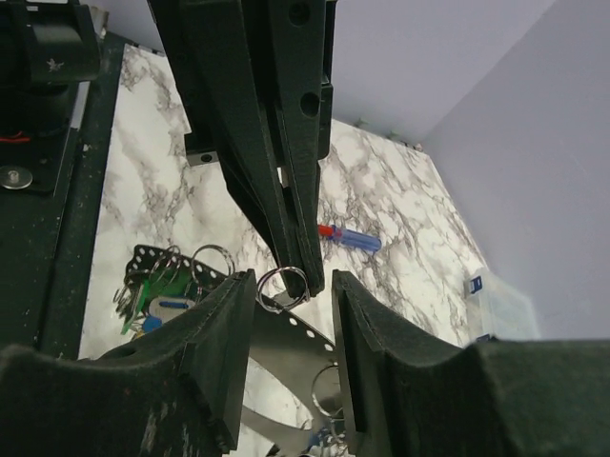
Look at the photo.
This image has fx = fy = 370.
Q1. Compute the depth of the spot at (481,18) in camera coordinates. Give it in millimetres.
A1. About 732 mm

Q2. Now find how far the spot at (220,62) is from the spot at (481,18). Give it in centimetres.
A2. About 79.3 cm

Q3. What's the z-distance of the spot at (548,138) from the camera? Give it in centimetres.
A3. About 71.0 cm

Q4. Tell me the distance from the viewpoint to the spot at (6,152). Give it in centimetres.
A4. About 37.8 cm

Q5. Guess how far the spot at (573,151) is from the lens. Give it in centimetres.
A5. About 66.9 cm

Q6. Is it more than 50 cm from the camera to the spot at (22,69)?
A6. No

